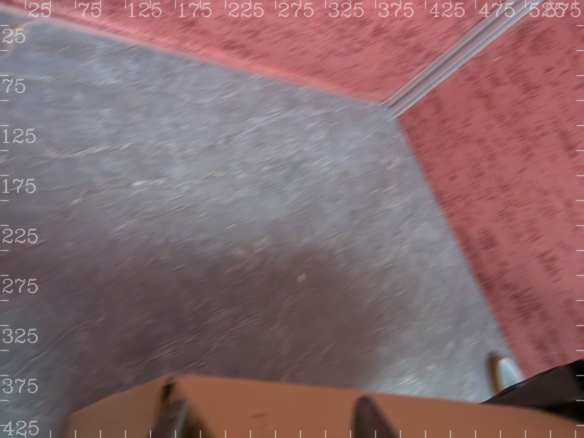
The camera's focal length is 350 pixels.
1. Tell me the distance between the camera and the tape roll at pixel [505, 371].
61.4 cm.
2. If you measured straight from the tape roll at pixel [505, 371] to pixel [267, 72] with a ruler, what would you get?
60.7 cm.
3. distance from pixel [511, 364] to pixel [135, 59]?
70.7 cm.
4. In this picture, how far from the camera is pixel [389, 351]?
44.8 cm.
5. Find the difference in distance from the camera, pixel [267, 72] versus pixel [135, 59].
19.2 cm.
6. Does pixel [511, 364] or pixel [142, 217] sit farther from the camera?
Pixel [511, 364].
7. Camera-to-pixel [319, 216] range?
46.8 cm.
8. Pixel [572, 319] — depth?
66.4 cm.
